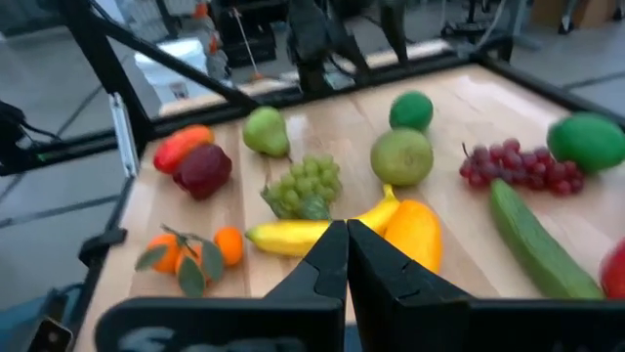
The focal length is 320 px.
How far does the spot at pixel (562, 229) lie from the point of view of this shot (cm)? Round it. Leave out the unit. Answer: 34
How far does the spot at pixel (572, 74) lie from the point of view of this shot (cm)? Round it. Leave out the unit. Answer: 225
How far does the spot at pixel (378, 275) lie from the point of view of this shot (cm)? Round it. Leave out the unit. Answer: 7
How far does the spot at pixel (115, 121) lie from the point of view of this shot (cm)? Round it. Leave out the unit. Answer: 56
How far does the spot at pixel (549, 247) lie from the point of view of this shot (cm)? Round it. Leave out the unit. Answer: 29
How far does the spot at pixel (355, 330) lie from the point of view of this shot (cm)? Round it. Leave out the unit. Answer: 29
